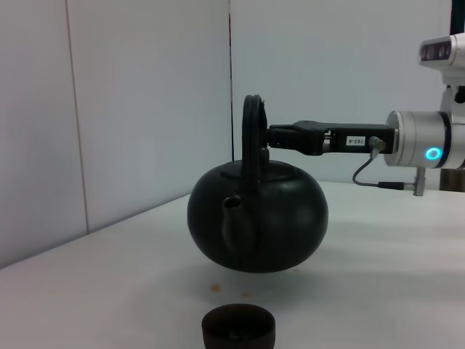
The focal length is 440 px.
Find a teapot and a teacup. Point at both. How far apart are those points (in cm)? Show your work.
Teapot: pixel (258, 219), depth ≈ 34.0 cm
Teacup: pixel (238, 329), depth ≈ 32.4 cm
Offset in the image plane ≈ 8.0 cm
Depth offset = 34.0 − 32.4 = 1.6 cm
Distance = √(offset in the image plane² + depth offset²) = √(8.0² + 1.6²) = 8.2 cm
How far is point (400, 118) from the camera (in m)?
0.407
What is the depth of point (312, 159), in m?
0.885
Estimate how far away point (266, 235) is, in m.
0.340
